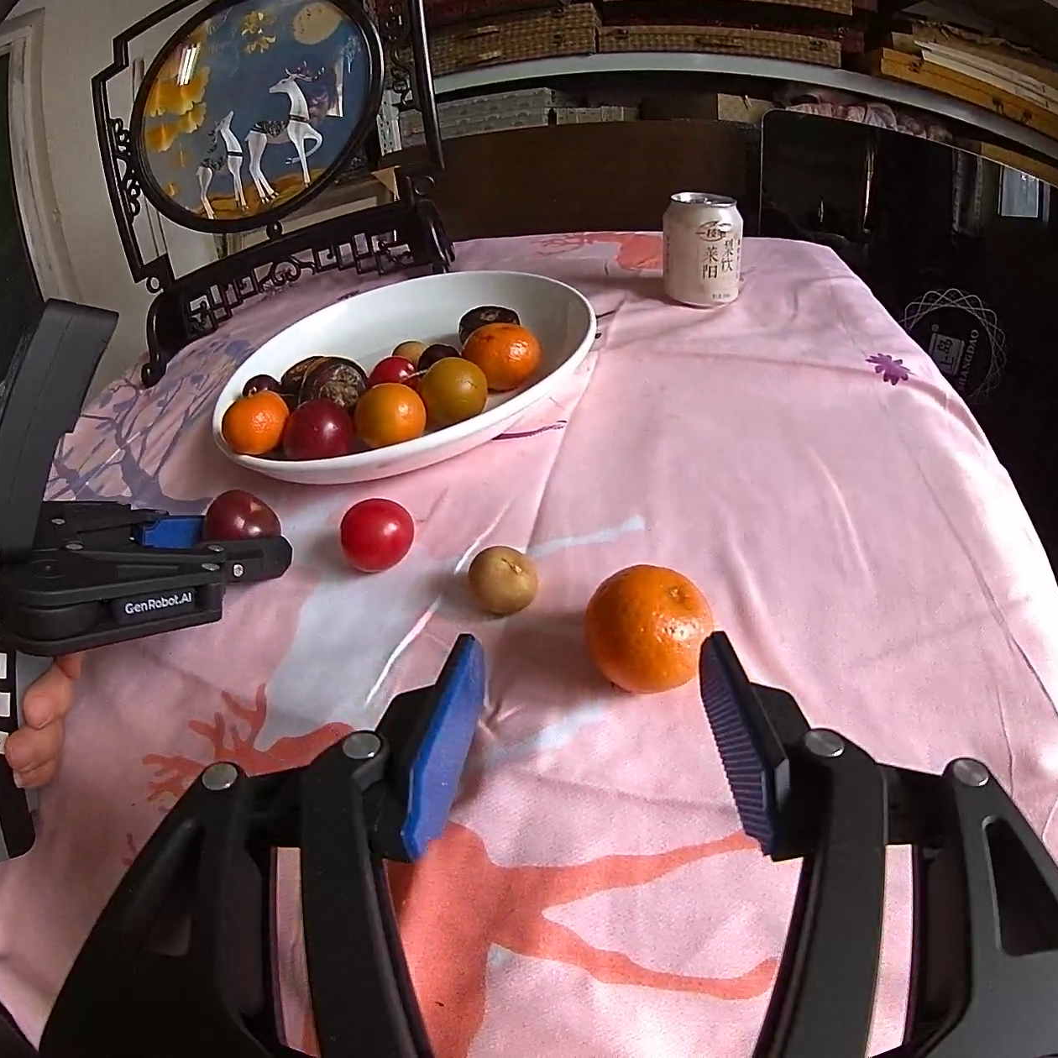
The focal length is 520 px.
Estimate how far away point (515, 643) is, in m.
0.181
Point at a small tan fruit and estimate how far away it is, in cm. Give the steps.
Pixel: (502, 578)
Edges: (468, 580), (537, 580)
Size in the image = 537 - 468 = 69 px
Actual size: about 2.5 cm
Depth = focal length * actual size / size in the image = 520 * 2.5 / 69 = 18.8 cm
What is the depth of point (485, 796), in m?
0.137
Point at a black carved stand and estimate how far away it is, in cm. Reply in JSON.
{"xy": [390, 237], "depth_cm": 48.2}
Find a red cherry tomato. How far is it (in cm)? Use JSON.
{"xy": [376, 529], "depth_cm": 19.5}
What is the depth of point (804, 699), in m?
0.155
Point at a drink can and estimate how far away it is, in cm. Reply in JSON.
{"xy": [703, 226], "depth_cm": 34.4}
